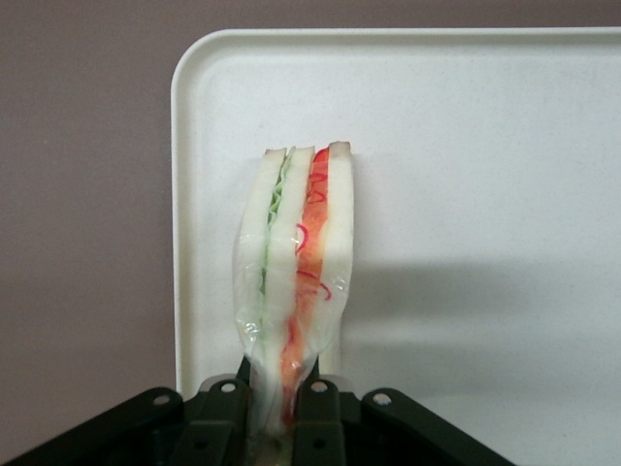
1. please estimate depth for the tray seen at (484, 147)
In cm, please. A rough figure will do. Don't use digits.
twenty-one centimetres
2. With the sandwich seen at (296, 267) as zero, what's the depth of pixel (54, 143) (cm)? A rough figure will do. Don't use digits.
nine centimetres
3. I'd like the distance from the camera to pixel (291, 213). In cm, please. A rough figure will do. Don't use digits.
fourteen centimetres
